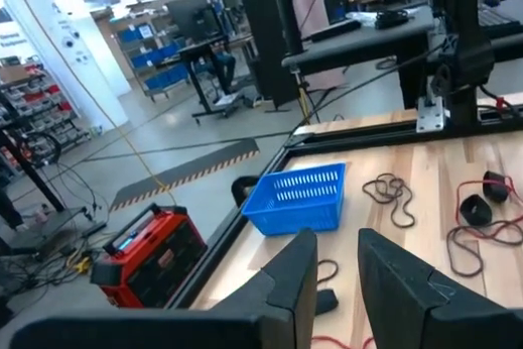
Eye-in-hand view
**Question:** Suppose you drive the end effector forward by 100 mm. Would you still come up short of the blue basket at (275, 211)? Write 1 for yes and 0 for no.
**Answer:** 1

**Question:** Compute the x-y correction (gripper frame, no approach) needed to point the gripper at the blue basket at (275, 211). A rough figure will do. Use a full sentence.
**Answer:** In the gripper's own frame, pointing the fingers straight at the blue basket at (275, 211) calls for a shift of 59 mm left and 144 mm down.

